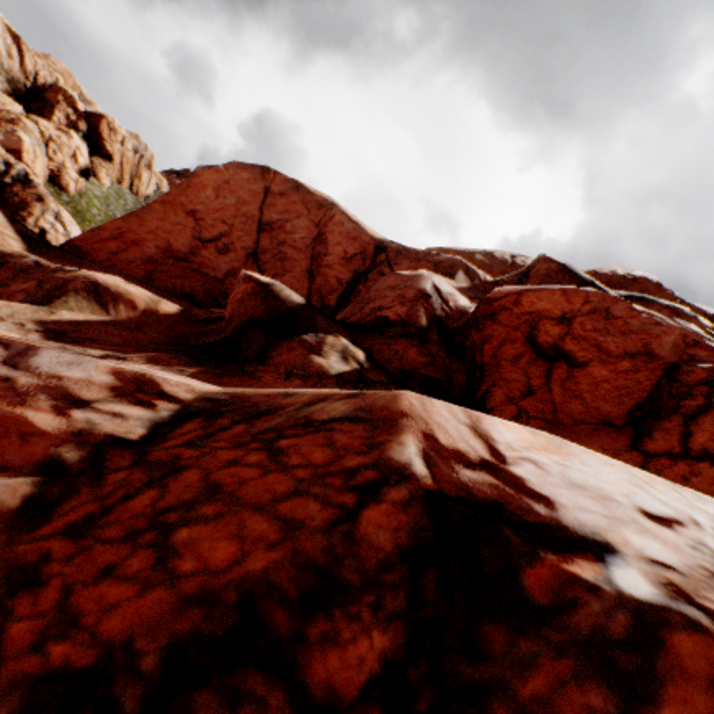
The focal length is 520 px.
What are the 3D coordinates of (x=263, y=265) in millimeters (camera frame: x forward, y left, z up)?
(27631, 4855, 4745)

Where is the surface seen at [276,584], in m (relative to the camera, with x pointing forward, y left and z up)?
(3.53, 0.55, -1.56)

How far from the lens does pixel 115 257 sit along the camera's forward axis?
89.4 ft

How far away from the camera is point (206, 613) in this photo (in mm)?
3383

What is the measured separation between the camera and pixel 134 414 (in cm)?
601

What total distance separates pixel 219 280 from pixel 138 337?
1176cm

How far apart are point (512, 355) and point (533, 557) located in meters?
11.5

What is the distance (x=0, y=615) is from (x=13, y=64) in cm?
6266

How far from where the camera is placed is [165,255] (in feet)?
91.1

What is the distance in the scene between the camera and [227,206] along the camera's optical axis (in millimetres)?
29116

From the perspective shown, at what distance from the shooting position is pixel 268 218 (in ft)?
95.1

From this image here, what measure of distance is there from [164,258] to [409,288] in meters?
15.0

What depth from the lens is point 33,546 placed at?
4.25 metres

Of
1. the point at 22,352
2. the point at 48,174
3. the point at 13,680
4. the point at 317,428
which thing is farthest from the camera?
the point at 48,174

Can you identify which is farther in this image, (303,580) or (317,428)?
(317,428)

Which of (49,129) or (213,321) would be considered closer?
(213,321)

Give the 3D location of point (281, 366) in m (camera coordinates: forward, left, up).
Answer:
(13.59, 1.94, -0.27)

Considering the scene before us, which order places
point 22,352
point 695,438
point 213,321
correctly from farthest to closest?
point 213,321 → point 695,438 → point 22,352

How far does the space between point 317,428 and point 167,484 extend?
4.76 ft

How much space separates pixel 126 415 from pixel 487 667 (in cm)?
451

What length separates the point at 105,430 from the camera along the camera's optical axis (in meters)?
5.60

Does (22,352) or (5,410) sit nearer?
(5,410)

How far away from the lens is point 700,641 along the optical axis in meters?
3.35
